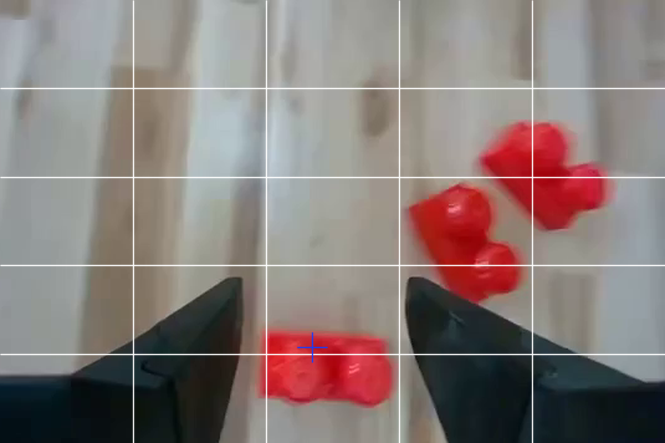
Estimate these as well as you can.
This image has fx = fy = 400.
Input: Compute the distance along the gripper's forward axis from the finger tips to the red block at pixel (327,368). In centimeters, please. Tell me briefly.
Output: 6.2 centimetres in the pointing direction.
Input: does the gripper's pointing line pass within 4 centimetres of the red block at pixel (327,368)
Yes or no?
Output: No.
